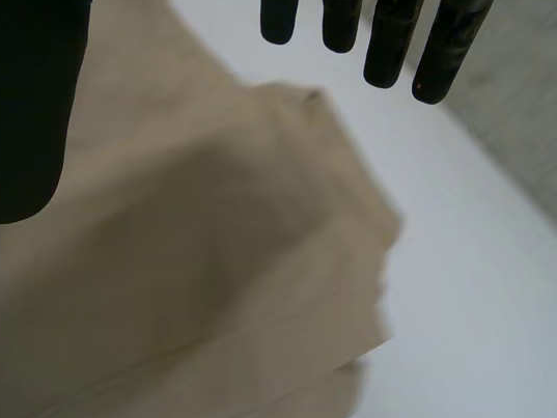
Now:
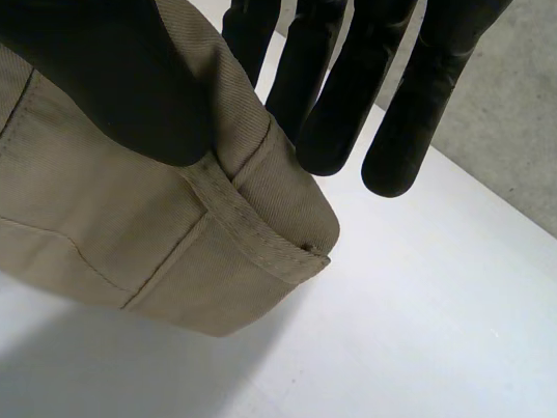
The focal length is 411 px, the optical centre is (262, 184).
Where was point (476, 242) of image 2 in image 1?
[479, 223]
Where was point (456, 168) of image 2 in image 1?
[488, 159]
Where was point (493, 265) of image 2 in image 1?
[487, 244]
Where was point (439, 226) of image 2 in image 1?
[448, 203]
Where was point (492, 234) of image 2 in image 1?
[498, 221]
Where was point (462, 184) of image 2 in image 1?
[487, 173]
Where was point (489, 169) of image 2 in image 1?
[518, 165]
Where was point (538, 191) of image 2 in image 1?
out of view
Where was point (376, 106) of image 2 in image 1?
hidden
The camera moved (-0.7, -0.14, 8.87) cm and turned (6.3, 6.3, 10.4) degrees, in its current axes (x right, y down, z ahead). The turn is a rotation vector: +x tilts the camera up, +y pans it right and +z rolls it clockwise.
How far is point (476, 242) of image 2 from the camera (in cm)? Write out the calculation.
Same point in image 1: (479, 223)
Lens distortion: small
With the camera's turn undone = (479, 223) rotated by (-6.3, -6.3, -10.4) degrees = (434, 231)
Parallax in x = 434 - 476 = -42 px
Pixels from centre = 434 - 262 = 172 px
Depth = (focal length × move right - pixels from centre × move ahead) / parallax = (411 × (-0.7) - 172 × 8.87) / (-42) = (-287.7 - 1525.64) / (-42) = -1813.34 / (-42) = 43.2 cm
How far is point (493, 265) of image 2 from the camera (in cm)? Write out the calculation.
Same point in image 1: (487, 244)
Lens distortion: small
With the camera's turn undone = (487, 244) rotated by (-6.3, -6.3, -10.4) degrees = (445, 250)
Parallax in x = 445 - 493 = -48 px
Pixels from centre = 445 - 262 = 183 px
Depth = (focal length × move right - pixels from centre × move ahead) / parallax = (411 × (-0.7) - 183 × 8.87) / (-48) = (-287.7 - 1623.21) / (-48) = -1910.91 / (-48) = 39.8 cm
